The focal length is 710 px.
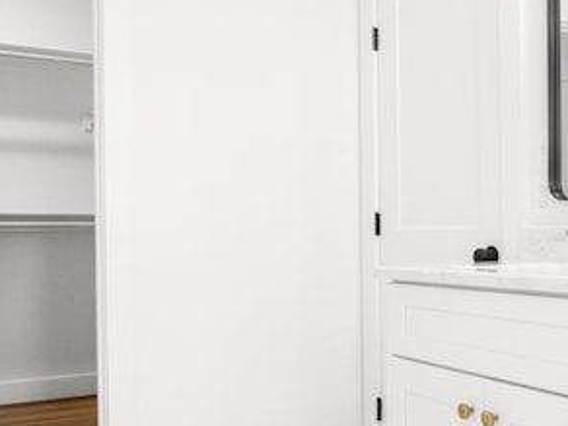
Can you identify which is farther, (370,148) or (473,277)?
(370,148)

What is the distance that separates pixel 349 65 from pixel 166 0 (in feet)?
2.55

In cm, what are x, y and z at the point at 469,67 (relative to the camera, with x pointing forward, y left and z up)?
(237, -63, 49)

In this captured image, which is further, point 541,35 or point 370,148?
point 370,148

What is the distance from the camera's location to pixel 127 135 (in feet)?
8.17

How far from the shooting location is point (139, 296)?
8.24 feet

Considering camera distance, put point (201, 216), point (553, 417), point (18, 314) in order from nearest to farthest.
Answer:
point (553, 417) → point (201, 216) → point (18, 314)

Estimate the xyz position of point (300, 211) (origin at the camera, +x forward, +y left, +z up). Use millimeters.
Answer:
(2806, -69, 6)

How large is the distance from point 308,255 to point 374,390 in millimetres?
605

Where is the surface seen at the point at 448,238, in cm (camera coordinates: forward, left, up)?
(245, -58, -9)

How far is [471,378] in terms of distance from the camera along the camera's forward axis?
1.49 meters

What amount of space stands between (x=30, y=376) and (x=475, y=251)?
312 centimetres

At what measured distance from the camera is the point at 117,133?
248 centimetres

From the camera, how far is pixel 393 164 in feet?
8.98

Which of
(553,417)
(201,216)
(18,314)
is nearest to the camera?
(553,417)

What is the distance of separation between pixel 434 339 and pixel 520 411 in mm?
305

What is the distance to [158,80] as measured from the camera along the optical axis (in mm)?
2564

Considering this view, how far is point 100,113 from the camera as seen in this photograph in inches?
97.6

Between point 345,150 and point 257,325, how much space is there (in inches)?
31.3

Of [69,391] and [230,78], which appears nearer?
[230,78]

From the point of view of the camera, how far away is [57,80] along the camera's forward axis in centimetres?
448

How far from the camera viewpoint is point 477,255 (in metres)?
2.22

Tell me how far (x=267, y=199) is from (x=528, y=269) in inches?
46.5
